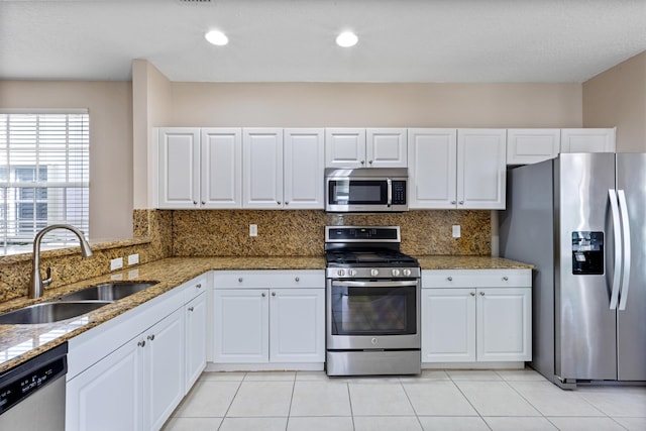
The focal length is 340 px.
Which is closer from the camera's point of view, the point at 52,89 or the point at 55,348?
the point at 55,348

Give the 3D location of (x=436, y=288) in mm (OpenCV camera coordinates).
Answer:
(947, 606, 2838)

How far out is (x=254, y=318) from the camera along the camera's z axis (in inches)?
110

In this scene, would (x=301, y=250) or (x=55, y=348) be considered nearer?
(x=55, y=348)

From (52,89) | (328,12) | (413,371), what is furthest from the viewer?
(52,89)

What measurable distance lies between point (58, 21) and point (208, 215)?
1.85 meters

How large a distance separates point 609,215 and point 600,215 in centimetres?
6

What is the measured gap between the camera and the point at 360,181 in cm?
303

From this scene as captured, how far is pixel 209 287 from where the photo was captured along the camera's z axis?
2.76m

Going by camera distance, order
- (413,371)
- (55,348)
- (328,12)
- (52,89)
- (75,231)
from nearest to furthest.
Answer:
(55,348)
(75,231)
(328,12)
(413,371)
(52,89)

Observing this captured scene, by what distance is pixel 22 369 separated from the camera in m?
1.04

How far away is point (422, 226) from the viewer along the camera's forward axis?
136 inches

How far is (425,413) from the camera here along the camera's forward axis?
226 centimetres

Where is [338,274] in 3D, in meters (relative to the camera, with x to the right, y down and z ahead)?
(0.13, 0.47, 2.74)

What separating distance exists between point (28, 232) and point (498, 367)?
4.56 metres

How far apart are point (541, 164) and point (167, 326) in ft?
9.77

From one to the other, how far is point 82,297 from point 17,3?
1.91 meters

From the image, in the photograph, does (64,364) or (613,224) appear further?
(613,224)

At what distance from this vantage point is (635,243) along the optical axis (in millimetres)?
2488

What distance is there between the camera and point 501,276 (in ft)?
9.34

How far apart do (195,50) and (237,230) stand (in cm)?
164

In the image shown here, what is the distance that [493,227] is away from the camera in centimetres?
345

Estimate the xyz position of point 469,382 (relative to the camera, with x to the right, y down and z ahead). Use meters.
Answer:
(1.16, 1.32, 2.69)
